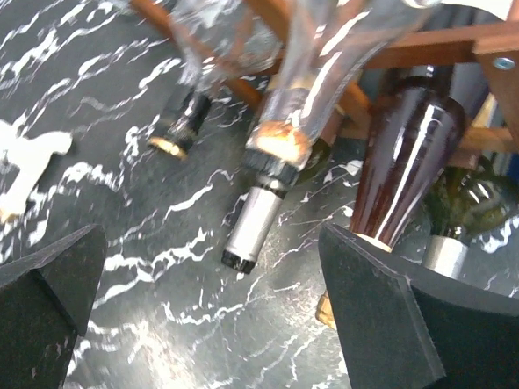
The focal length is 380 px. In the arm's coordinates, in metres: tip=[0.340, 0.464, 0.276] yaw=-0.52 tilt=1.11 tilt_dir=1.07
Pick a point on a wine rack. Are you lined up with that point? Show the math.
Wine rack: pixel (501, 46)
Going straight down, the gripper lands at: (219, 253)
Offset right in the image ≈ 0.135 m
Offset up in the image ≈ 0.086 m
Image right, in the arm's axes = (cos(yaw), sin(yaw)) = (cos(-0.52), sin(-0.52)) = (0.868, -0.497)
Image up, in the arm's axes = (-sin(yaw), cos(yaw)) = (0.497, 0.868)
Move = offset right * image right + offset up * image up = 0.135 * (0.868, -0.497) + 0.086 * (0.497, 0.868) = (0.160, 0.008) m
New position = tip + move = (0.340, 0.464) + (0.160, 0.008) = (0.500, 0.472) m
Length of the move = sqrt(0.160^2 + 0.008^2) = 0.160 m
Lined up (within 0.02 m)? 0.160 >= 0.02, so no
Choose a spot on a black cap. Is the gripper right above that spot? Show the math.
Black cap: pixel (242, 265)
Going straight down, the gripper lands at: (219, 253)
Offset right in the image ≈ 0.018 m
Offset up in the image ≈ -0.010 m
Image right, in the arm's axes = (cos(yaw), sin(yaw)) = (cos(-0.52), sin(-0.52)) = (0.868, -0.497)
Image up, in the arm's axes = (-sin(yaw), cos(yaw)) = (0.497, 0.868)
Move = offset right * image right + offset up * image up = 0.018 * (0.868, -0.497) + (-0.010) * (0.497, 0.868) = (0.011, -0.018) m
New position = tip + move = (0.340, 0.464) + (0.011, -0.018) = (0.351, 0.446) m
Length of the move = sqrt(0.011^2 + (-0.018)^2) = 0.021 m
Lined up (within 0.02 m)? 0.021 >= 0.02, so no
